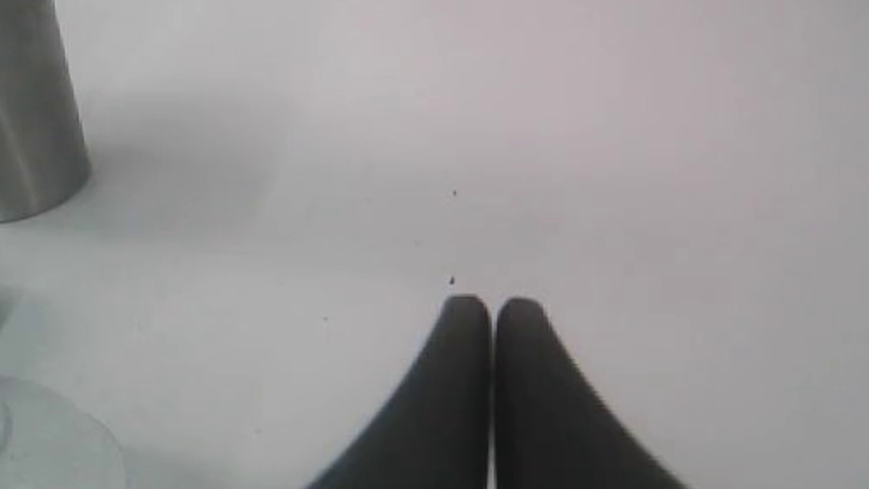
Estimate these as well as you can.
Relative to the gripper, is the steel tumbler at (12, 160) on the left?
yes
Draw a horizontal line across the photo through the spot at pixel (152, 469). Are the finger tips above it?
yes
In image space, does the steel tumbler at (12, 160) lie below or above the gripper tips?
above
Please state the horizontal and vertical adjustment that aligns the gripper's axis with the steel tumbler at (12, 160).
left: 19.6 cm, down: 5.3 cm
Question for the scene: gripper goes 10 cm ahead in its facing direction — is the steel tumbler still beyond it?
yes
